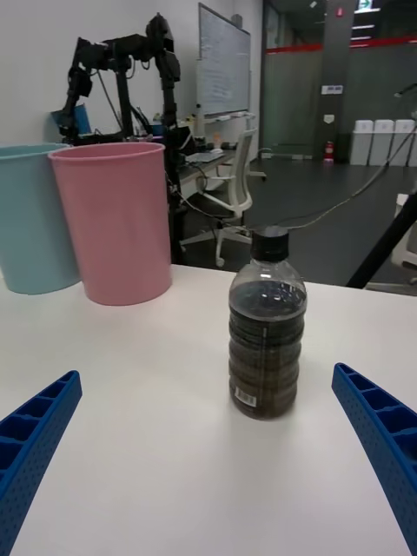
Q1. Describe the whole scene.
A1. A dark-looking bottle with a black cap stands on a white table between two blue gripper fingers. A pink bin and a light blue bin are on the left. Behind them is an office-like room with a white chair, a whiteboard and a dark floor.

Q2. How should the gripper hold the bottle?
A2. Gently, around its ribbed middle.

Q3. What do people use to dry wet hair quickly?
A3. A hair dryer.

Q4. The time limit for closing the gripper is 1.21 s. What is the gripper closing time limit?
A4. The limit is 1.21 s.

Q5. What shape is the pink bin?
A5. It is a round tub that narrows toward the bottom.

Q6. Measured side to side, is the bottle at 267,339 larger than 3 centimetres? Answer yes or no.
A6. Yes.

